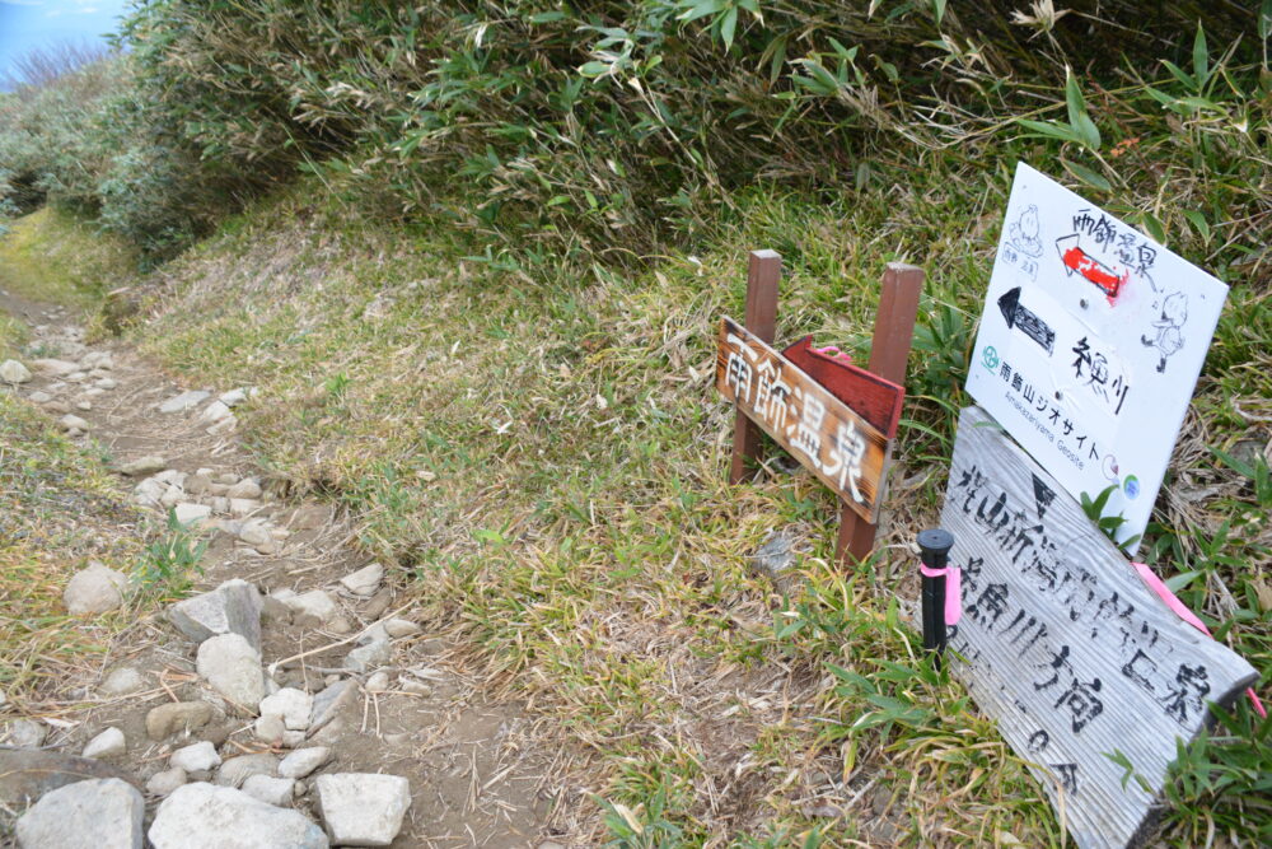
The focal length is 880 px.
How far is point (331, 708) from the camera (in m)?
2.841
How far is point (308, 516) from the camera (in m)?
3.984
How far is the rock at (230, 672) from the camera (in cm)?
278.3
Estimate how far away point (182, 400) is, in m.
5.398
